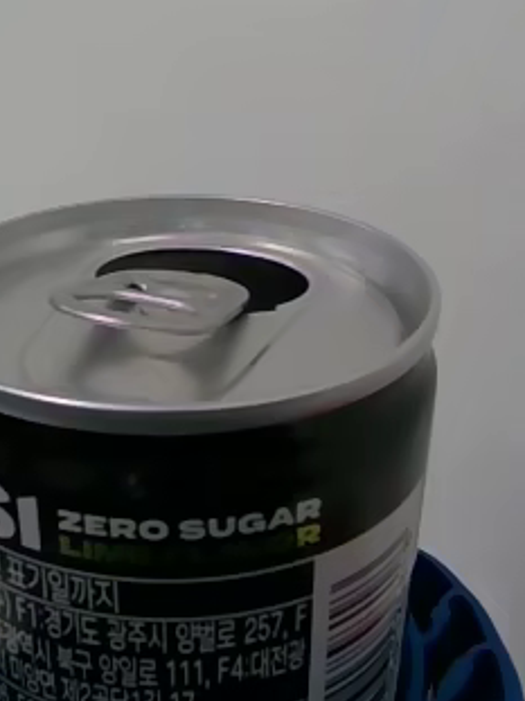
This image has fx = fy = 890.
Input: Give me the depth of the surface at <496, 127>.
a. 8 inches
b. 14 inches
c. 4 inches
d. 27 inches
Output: a. 8 inches
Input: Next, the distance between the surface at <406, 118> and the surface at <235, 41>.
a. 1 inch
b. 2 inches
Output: b. 2 inches
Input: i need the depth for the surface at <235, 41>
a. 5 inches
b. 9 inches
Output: b. 9 inches
